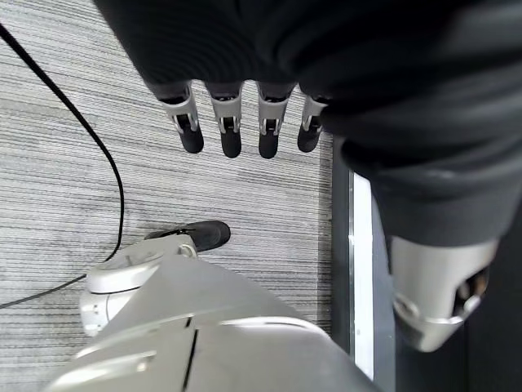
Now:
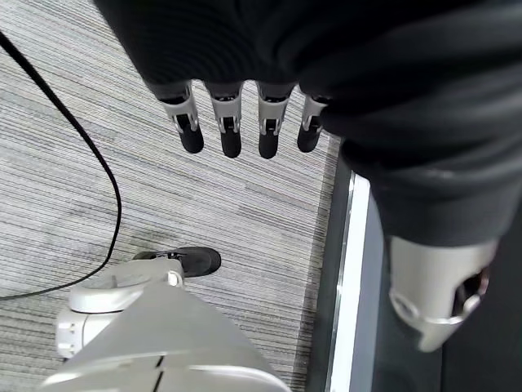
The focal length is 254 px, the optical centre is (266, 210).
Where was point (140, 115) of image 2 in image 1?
[116, 93]
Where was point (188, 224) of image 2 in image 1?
[190, 198]
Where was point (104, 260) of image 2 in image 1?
[116, 246]
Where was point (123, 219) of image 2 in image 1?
[125, 204]
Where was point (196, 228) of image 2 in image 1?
[199, 201]
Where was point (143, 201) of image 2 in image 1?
[140, 183]
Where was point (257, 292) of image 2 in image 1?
[271, 253]
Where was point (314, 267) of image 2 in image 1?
[323, 220]
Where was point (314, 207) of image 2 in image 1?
[315, 159]
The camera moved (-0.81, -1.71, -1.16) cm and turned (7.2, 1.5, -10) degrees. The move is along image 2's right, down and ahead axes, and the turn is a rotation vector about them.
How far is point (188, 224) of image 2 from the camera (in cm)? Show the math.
Match in image 1: (190, 198)
Lens distortion: small
Without the rotation = (190, 198) rotated by (-7.2, -1.5, 10) degrees = (183, 216)
Parallax in y = 216 - 224 = -8 px, too small to triangulate
Estimated depth ≈ 60.4 cm
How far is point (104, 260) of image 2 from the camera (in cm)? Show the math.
Match in image 1: (116, 246)
Lens distortion: small
Without the rotation = (116, 246) rotated by (-7.2, -1.5, 10) degrees = (97, 251)
Parallax in y = 251 - 260 = -9 px, too small to triangulate
Estimated depth ≈ 53.3 cm
